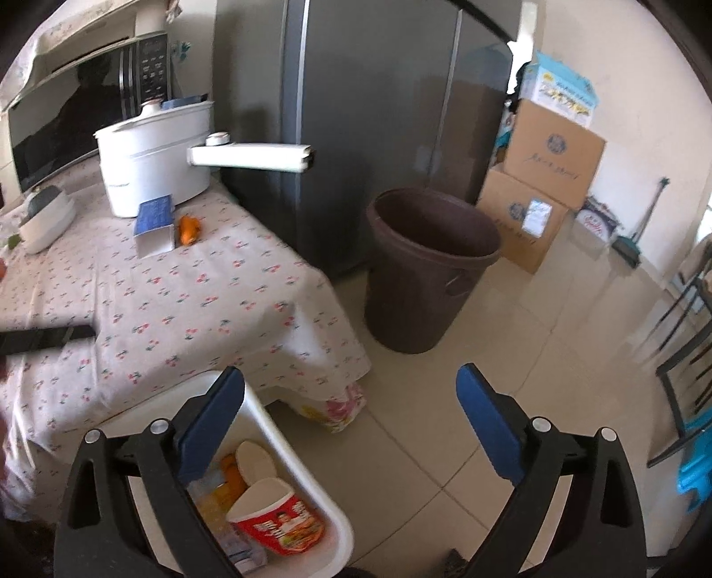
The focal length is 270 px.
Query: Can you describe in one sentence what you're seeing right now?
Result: I see a room with a tiled floor, where a table with a flowered cloth holds a white pot and a microwave, with a white tub below it, a large brown bin by a grey fridge, and stacked cardboard boxes farther back.
Query: From where this photo was taken, how far away is the white bin at <307, 484>? Answer in a sentence.
Result: Measured from the camera, the white bin at <307, 484> is 18.3 cm away.
Query: What distance is the spot at pixel <499, 227> from the camera at? Answer in a sentence.
Result: In this image, the depth of the spot at pixel <499, 227> is roughly 91.2 cm.
Query: Is the spot at pixel <263, 87> less than 20 cm away from where the picture was taken?
Result: Nope.
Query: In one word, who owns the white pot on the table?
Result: Unknown
Query: The grey fridge at <356, 111> is how far from the camera? Answer in a sentence.
Result: The grey fridge at <356, 111> lies at roughly 42.7 cm from the camera.
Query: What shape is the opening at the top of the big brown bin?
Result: Round
